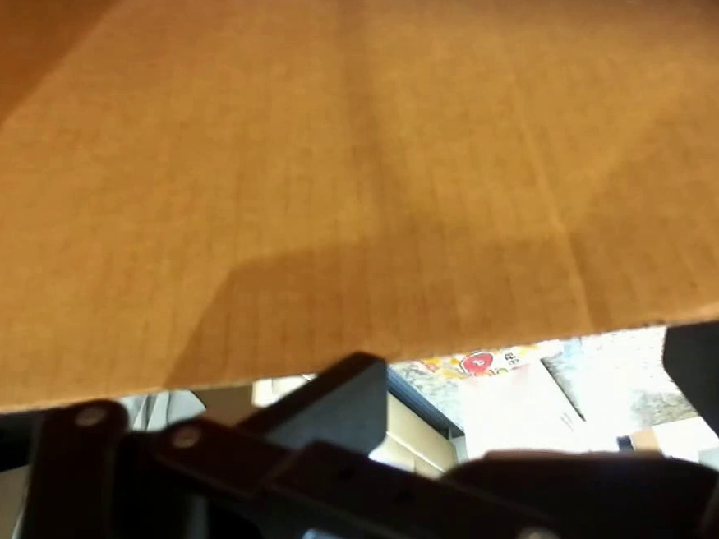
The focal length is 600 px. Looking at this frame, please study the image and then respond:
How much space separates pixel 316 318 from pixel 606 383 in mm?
475

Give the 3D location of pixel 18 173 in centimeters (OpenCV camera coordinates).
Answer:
(-9.9, -2.8, 18.1)

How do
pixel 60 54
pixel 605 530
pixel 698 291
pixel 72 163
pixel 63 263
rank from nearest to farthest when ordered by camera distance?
pixel 605 530
pixel 698 291
pixel 63 263
pixel 72 163
pixel 60 54

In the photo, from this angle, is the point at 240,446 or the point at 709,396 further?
the point at 709,396

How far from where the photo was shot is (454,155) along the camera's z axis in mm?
164

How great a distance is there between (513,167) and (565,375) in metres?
0.41

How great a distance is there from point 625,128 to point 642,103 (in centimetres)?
1.1

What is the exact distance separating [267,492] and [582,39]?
16.2cm

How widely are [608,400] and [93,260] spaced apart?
54.2cm

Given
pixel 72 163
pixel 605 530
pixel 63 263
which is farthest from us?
pixel 72 163

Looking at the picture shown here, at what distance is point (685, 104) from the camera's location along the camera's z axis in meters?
0.16

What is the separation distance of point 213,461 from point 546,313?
0.08 metres

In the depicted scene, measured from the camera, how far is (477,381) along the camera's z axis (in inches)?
17.66

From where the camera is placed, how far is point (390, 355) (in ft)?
0.44

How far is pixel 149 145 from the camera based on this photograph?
7.15 inches

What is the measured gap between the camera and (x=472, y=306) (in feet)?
0.45

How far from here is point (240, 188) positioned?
168 mm

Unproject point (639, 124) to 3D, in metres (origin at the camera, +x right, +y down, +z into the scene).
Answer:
(0.077, -0.040, 0.160)

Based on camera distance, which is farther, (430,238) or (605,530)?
(430,238)

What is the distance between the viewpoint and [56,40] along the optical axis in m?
0.22

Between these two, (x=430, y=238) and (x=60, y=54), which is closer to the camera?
(x=430, y=238)

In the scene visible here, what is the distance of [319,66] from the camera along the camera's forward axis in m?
0.19

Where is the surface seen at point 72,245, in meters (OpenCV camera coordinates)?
(-0.075, -0.006, 0.163)
